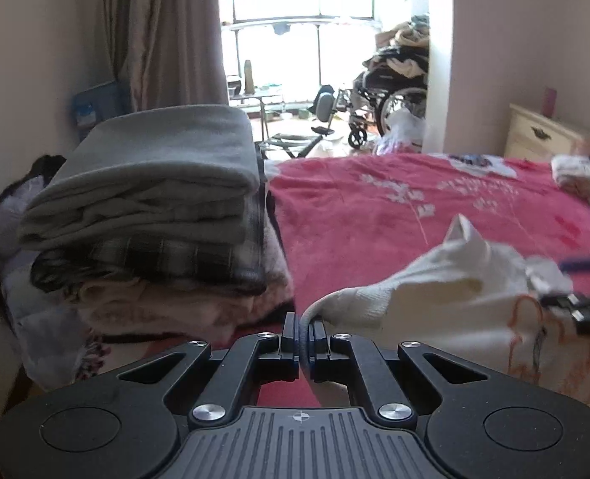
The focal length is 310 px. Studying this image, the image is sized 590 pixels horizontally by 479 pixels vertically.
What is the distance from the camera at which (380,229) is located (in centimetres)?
48.2

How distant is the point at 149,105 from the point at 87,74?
14.51 inches

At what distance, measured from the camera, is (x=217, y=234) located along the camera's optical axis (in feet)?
0.876

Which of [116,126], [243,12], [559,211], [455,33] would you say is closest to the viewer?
[116,126]

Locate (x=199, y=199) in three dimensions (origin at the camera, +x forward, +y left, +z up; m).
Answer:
(0.250, 0.078, 0.033)

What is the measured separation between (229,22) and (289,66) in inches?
29.32

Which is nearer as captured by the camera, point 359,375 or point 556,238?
point 359,375

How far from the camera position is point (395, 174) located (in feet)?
2.075

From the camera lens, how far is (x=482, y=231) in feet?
1.506

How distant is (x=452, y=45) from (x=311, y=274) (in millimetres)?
1605

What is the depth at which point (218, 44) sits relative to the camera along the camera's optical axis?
3.926ft

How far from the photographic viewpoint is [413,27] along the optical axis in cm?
156.4

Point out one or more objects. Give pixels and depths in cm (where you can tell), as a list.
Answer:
- wheelchair [381, 97]: 190.2 cm
- white shirt [440, 303]
- pale dresser [541, 135]: 113.4 cm
- brown curtain [167, 43]: 114.1 cm
- red bedspread [364, 211]: 51.9 cm

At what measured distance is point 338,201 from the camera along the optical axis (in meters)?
0.550

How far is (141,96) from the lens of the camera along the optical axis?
4.021ft

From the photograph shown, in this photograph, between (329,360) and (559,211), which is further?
(559,211)

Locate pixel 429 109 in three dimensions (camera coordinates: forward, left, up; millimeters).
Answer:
(1683, -808, 798)

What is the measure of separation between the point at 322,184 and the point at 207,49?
1.057 metres
